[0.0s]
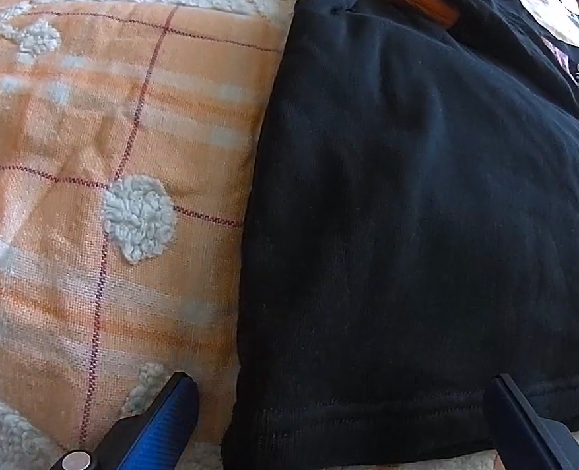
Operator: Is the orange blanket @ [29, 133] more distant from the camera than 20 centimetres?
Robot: no
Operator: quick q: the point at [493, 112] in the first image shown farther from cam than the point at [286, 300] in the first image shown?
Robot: yes
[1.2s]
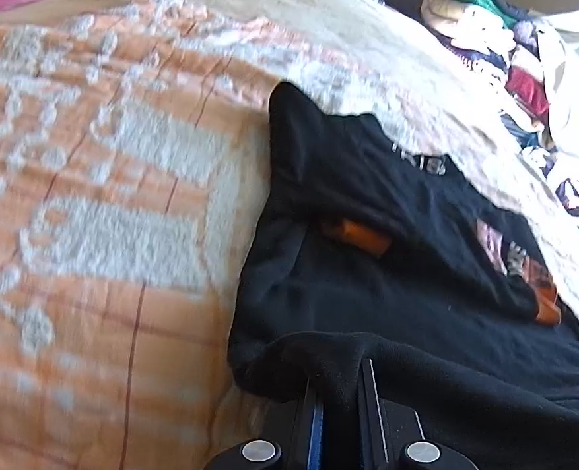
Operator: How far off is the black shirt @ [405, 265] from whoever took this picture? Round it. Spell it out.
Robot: thirty-one centimetres
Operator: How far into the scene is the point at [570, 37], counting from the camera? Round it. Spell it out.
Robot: one hundred sixty centimetres
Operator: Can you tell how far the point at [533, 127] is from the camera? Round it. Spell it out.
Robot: one hundred sixty-seven centimetres
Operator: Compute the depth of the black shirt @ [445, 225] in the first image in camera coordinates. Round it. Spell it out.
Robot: thirteen centimetres
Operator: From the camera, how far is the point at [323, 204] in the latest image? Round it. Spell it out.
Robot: twenty-eight centimetres
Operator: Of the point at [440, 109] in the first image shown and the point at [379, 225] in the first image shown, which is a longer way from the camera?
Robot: the point at [440, 109] in the first image shown
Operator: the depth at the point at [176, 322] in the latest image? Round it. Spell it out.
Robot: twenty centimetres
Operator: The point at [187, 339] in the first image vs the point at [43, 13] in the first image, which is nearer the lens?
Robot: the point at [187, 339] in the first image
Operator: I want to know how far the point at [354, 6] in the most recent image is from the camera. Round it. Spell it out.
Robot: one hundred twenty-three centimetres
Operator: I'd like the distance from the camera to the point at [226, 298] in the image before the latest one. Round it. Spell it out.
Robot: eleven centimetres
